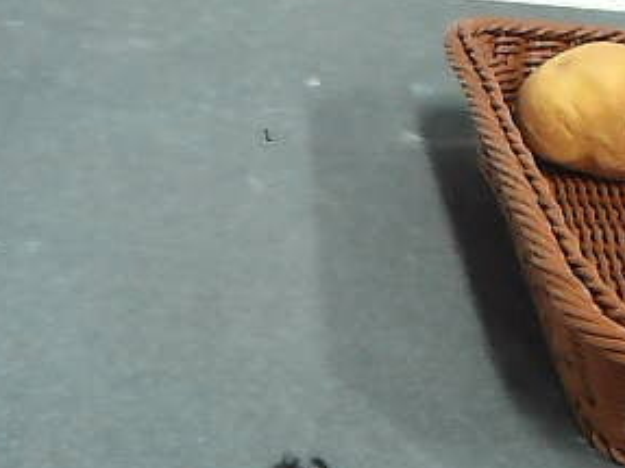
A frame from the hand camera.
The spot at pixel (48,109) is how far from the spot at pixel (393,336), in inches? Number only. 9.3
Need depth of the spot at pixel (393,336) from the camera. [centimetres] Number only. 36.5
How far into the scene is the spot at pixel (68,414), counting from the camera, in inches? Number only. 12.1
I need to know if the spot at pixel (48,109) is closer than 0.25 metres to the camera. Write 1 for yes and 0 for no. 0
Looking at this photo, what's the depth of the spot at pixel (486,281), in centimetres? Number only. 40.6
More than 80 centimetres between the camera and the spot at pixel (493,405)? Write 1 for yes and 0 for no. 0
